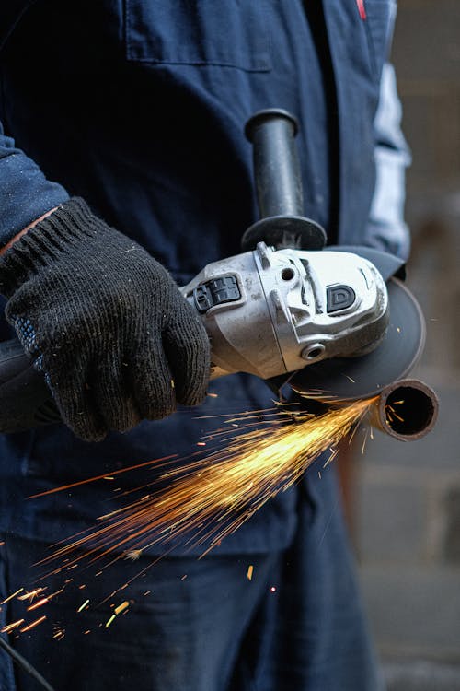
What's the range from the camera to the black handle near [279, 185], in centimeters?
93.7 cm

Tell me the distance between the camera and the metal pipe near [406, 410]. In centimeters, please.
91.0 cm

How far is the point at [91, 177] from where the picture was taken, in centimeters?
97.9 cm

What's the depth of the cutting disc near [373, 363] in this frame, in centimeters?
92.4 cm

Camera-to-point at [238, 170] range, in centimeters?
99.9 cm

